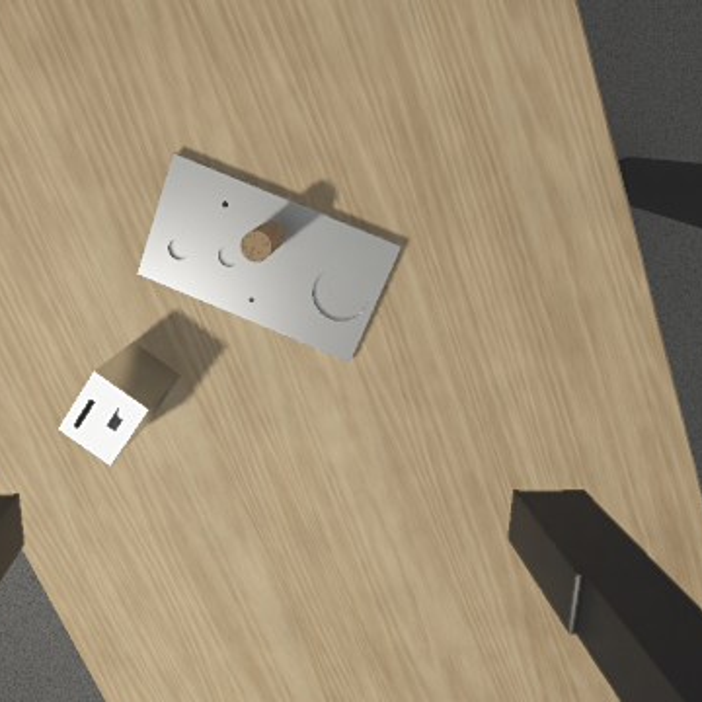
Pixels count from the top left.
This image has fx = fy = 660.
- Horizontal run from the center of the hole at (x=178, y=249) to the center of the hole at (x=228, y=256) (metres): 0.041 m
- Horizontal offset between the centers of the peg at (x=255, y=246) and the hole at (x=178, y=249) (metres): 0.076 m
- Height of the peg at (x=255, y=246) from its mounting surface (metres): 0.053 m
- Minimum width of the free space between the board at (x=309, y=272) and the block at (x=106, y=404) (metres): 0.061 m
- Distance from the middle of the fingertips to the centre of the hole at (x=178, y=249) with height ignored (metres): 0.153 m
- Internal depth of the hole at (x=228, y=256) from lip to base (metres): 0.003 m
